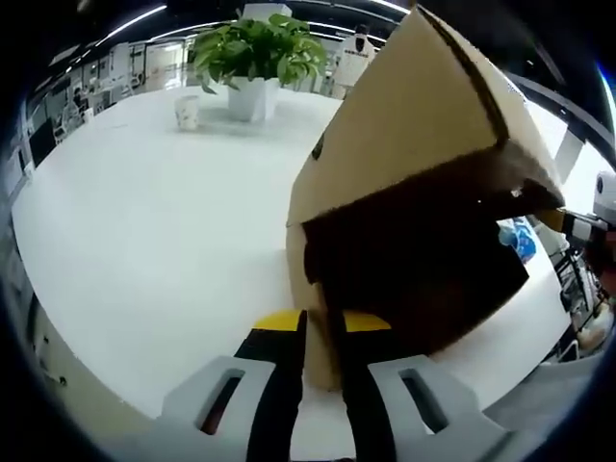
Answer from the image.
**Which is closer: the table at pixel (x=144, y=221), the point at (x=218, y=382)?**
point at (x=218, y=382)

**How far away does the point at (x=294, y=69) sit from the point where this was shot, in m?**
0.365

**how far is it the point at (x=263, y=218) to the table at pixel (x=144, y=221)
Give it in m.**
0.174

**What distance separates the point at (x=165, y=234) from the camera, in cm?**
20.3

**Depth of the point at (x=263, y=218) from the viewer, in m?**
0.258

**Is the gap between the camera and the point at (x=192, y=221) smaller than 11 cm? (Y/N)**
N

